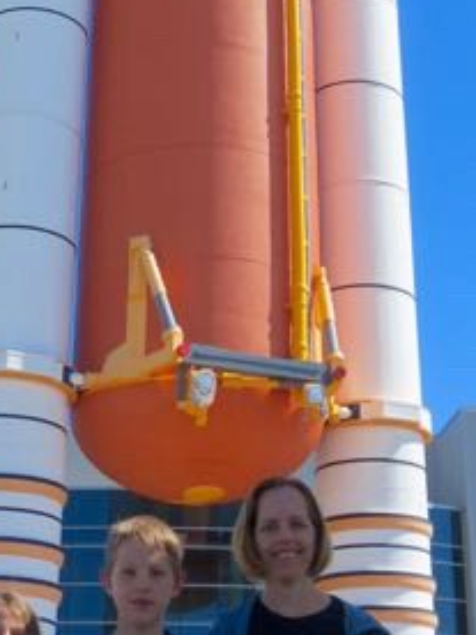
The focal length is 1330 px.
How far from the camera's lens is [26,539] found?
1701 cm

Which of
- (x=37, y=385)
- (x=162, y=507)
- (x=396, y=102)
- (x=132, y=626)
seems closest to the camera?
(x=132, y=626)

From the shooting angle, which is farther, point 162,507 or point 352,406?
point 162,507

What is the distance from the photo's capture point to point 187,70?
18587 millimetres

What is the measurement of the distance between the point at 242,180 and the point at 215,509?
21445 millimetres

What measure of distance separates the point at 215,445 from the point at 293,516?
522 inches

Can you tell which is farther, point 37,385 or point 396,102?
point 396,102

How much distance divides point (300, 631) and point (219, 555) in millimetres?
32435

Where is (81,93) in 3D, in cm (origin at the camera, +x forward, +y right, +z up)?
(1958, -233, 333)

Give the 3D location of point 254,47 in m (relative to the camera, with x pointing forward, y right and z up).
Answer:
(19.02, 0.24, 3.90)

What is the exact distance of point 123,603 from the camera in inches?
156

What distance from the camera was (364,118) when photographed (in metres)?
20.6

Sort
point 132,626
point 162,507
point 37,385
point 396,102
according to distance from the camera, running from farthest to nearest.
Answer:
point 162,507, point 396,102, point 37,385, point 132,626

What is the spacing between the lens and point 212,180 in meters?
18.1

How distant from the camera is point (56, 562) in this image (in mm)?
17531

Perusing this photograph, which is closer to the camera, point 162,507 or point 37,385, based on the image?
point 37,385

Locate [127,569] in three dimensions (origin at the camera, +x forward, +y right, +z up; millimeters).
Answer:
(3939, -321, -725)

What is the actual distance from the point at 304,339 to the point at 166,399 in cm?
213

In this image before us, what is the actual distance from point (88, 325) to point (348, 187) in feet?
15.2

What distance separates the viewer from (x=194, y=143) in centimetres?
1825

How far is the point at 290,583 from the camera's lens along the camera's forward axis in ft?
12.9

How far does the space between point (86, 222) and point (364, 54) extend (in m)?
5.36

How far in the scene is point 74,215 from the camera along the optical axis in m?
18.9
